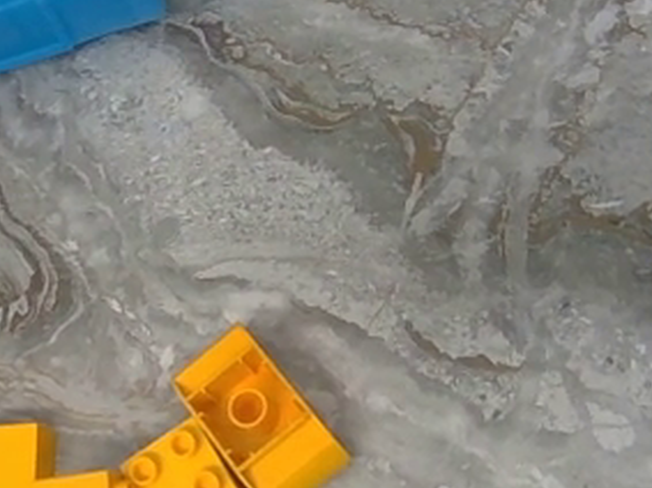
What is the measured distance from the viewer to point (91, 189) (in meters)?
0.363

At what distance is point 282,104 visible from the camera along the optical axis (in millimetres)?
361

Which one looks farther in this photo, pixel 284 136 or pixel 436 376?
pixel 284 136

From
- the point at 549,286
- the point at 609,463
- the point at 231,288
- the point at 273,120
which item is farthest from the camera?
the point at 273,120

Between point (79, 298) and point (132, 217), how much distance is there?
3.8 cm

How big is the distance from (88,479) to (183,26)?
0.198 metres

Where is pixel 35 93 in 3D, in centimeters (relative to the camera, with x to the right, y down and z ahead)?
(-12.8, -6.7, 38.7)

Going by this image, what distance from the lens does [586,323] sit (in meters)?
0.307

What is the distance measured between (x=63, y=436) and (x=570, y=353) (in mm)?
181

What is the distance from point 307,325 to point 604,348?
0.321 ft

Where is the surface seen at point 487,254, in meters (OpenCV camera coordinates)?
(0.054, 0.004, 0.322)

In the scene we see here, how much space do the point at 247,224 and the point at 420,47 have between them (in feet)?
0.310

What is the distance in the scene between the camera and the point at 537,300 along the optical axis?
1.026 ft

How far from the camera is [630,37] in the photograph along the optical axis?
1.125 feet

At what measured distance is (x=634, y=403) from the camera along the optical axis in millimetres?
295

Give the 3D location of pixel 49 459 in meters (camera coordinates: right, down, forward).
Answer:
(-0.101, 0.079, 0.317)

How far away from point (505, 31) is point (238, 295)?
0.140m

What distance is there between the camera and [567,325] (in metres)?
0.308

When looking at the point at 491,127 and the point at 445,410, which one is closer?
the point at 445,410

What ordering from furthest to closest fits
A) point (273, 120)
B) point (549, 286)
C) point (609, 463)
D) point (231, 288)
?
point (273, 120) → point (231, 288) → point (549, 286) → point (609, 463)

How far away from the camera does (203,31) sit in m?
0.381

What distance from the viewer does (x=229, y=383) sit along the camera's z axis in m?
0.301
